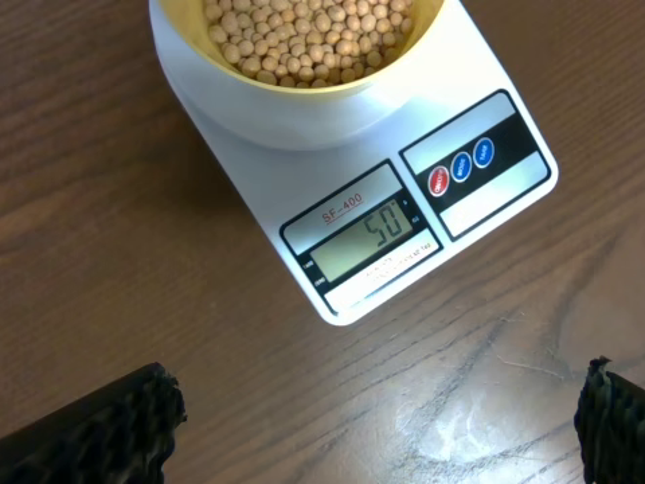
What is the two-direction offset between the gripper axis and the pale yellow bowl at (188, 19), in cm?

left 7.5 centimeters, up 7.6 centimeters

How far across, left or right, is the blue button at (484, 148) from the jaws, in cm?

right 5.4 centimeters

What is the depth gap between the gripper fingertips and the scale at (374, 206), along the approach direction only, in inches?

5.4 inches

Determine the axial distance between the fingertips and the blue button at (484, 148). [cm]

15.7 centimeters

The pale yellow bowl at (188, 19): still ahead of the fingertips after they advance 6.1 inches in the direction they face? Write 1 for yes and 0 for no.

0

